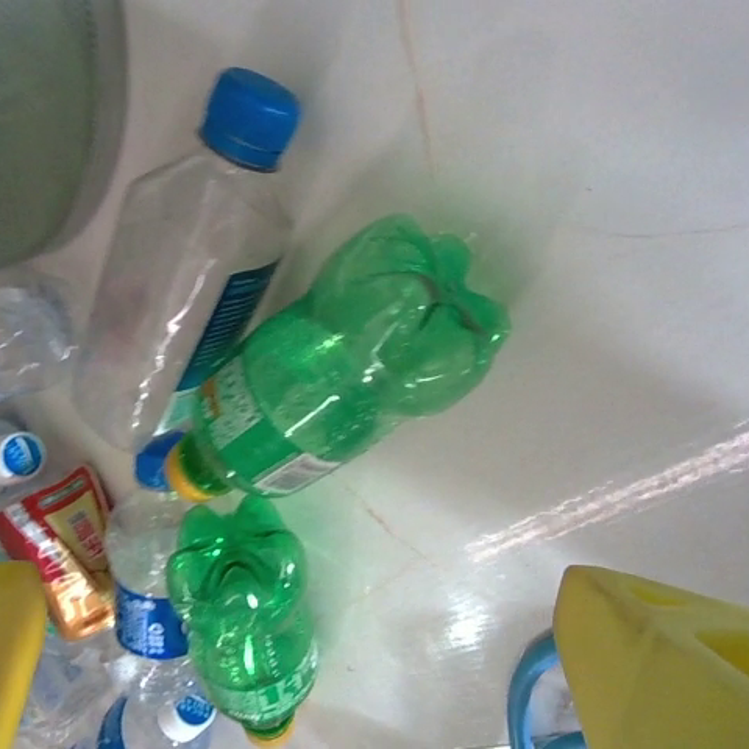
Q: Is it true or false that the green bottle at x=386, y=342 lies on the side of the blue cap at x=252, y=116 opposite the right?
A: false
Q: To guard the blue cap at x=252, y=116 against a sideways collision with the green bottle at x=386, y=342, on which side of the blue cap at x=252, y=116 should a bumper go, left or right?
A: right
